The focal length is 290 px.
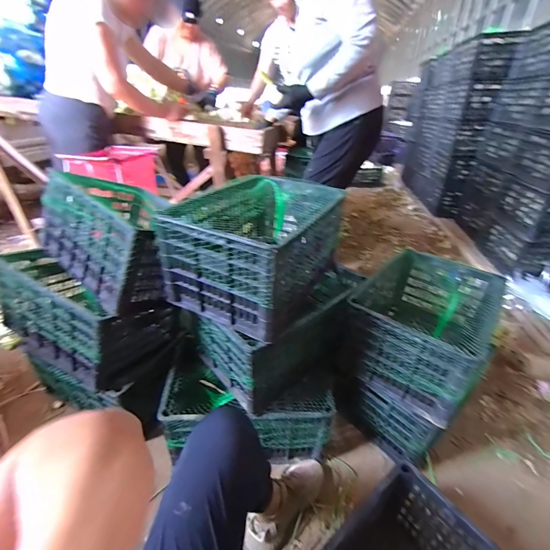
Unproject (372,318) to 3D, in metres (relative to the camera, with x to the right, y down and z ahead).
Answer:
(0.234, 0.103, 0.690)

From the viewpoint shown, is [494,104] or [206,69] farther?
[206,69]

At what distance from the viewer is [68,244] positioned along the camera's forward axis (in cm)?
82.7

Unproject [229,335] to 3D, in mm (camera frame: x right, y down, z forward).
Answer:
(-104, 136, 650)

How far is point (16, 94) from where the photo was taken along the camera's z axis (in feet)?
6.277

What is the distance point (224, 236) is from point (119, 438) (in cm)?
36.0

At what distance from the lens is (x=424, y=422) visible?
2.449 feet

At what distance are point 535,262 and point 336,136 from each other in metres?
1.302

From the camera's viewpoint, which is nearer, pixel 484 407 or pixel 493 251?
pixel 484 407

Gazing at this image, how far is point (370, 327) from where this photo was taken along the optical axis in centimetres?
70.7

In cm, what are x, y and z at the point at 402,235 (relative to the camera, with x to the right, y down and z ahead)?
(112.4, -35.0, 255.5)

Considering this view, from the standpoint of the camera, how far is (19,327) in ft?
3.041

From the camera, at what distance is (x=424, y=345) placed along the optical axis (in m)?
0.637

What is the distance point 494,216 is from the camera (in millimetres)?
1873

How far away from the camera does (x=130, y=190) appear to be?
1.043 metres

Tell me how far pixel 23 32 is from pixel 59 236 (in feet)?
6.592

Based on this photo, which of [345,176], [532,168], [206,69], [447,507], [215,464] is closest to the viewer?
[215,464]

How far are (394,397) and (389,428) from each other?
11.6 cm

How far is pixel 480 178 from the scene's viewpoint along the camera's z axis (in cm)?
225.0

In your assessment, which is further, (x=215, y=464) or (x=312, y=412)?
(x=312, y=412)

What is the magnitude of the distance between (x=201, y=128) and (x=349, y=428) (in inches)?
60.65

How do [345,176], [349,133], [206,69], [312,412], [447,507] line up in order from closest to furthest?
[447,507]
[312,412]
[349,133]
[345,176]
[206,69]

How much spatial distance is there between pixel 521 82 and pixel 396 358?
2225 millimetres
